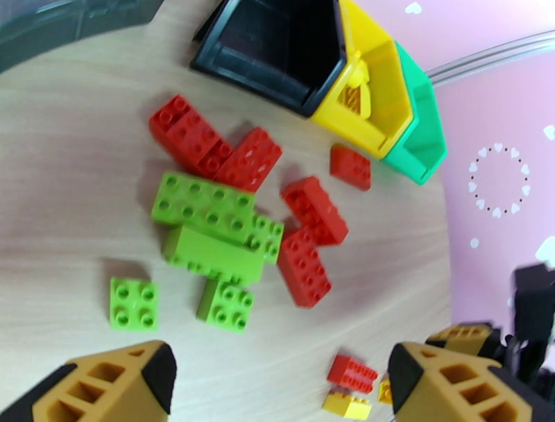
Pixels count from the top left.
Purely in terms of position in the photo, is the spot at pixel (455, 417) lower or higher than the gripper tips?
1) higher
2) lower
2) lower
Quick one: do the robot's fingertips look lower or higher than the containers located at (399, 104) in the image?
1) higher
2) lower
2) lower
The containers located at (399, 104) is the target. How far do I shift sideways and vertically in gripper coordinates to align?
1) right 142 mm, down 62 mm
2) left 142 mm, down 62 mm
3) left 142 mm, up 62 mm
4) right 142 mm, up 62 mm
4) right 142 mm, up 62 mm
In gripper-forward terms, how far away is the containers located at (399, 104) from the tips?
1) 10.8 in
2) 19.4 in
1) 10.8 in
